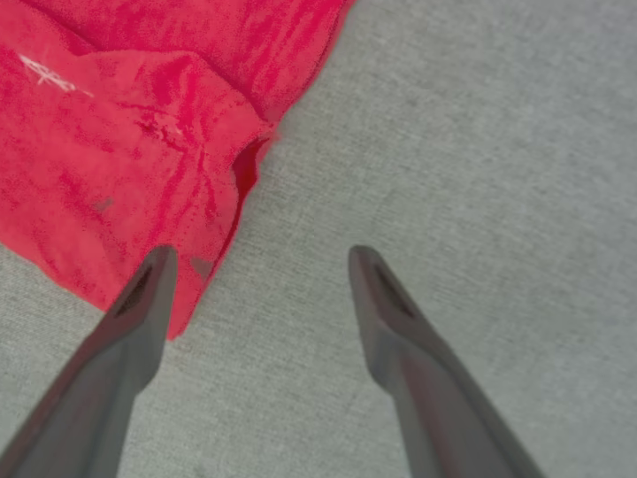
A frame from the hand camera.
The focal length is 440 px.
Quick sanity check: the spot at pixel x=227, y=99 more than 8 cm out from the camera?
Yes
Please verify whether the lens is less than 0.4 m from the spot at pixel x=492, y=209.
Yes
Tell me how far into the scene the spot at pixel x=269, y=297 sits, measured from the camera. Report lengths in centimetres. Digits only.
16.1
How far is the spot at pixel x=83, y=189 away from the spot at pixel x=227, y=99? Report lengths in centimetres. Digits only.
5.8
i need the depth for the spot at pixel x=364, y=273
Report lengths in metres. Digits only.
0.099
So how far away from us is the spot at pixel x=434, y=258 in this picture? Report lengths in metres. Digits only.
0.165
